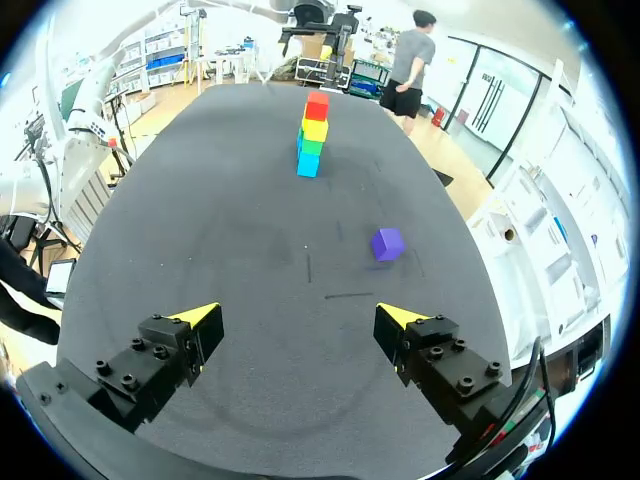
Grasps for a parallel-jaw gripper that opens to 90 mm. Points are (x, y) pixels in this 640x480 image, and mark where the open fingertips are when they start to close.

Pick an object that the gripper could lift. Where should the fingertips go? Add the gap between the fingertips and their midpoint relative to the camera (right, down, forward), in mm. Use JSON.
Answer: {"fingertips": [[366, 233], [404, 262]], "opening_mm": 64, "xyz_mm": [101, 19, 259]}

